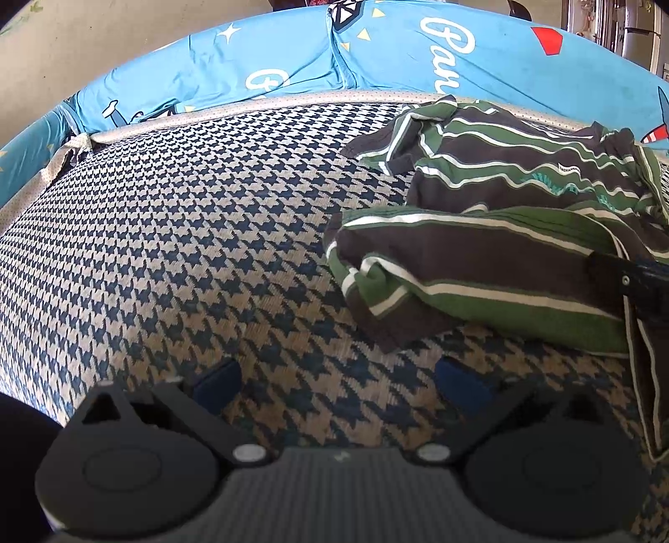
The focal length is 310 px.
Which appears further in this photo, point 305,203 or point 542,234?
point 305,203

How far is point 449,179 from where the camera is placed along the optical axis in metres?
0.245

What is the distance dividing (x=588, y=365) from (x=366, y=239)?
0.519 feet

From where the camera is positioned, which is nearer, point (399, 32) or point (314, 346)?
point (314, 346)

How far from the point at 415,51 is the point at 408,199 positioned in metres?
0.316

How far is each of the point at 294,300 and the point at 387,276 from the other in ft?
0.188

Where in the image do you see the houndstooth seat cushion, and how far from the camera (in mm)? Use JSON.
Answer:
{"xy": [188, 234], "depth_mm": 247}

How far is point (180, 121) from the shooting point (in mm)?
443

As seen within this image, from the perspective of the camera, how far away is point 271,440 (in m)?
0.133

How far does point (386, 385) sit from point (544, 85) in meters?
0.498

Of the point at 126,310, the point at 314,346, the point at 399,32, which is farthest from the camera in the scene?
the point at 399,32

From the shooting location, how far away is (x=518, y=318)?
0.492 feet

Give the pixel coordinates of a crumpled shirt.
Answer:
[502, 201]

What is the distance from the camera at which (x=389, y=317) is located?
0.541 feet

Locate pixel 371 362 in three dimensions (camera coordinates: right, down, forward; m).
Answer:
(0.015, 0.038, 0.157)

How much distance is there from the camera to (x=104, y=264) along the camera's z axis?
0.238 metres

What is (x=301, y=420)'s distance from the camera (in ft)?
0.458

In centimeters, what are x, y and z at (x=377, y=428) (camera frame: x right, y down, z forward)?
(1.7, 6.5, 13.4)

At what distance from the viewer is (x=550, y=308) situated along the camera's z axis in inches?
5.74
